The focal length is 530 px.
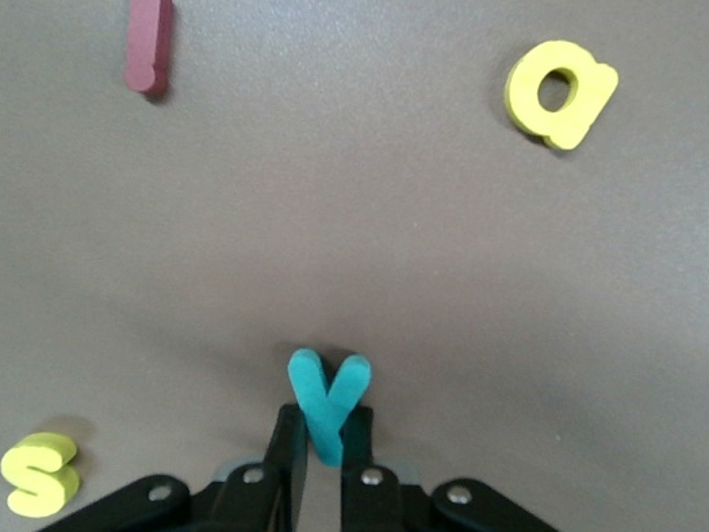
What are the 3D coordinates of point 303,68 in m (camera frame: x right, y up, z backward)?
(-0.014, 0.056, -0.146)

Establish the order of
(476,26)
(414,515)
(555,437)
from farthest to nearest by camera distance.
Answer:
(555,437) → (476,26) → (414,515)

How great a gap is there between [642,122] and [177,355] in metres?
0.153

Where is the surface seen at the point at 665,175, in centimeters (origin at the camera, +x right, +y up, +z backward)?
(8.8, 2.6, -14.6)

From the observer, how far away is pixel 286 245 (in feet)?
0.510

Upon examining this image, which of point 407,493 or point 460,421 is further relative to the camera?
point 460,421

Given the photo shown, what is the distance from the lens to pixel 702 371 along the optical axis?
155 mm

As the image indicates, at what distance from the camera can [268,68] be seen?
0.147m

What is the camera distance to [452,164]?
149 mm

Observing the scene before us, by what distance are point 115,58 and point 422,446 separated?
147mm

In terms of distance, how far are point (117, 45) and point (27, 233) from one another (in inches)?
2.47

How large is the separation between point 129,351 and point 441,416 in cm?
9.9

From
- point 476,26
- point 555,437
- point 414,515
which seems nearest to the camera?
point 414,515

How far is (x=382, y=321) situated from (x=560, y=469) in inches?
2.88

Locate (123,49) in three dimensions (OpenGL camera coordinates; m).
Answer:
(-0.066, 0.062, -0.148)

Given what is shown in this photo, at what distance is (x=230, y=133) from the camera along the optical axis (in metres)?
0.151

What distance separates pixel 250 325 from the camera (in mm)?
161

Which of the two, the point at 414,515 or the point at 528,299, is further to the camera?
the point at 528,299

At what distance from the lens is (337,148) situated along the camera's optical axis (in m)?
0.150

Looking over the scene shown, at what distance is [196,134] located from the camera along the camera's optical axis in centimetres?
15.1

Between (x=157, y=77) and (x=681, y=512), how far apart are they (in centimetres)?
20.5

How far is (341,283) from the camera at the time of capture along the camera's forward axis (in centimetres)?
15.7
